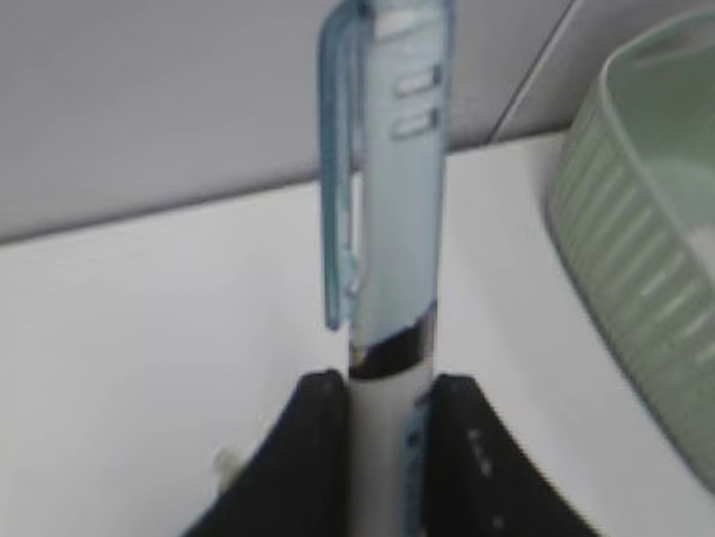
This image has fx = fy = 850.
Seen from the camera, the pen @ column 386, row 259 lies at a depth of 9.6 cm.
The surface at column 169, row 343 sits 35.6 cm from the camera.
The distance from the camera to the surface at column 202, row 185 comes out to 39.5 cm.
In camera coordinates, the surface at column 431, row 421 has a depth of 10.7 cm.
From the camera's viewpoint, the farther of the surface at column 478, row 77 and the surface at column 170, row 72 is the surface at column 478, row 77.
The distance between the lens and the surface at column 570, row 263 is 41.8 cm.
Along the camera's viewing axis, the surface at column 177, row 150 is 36.9 cm out.
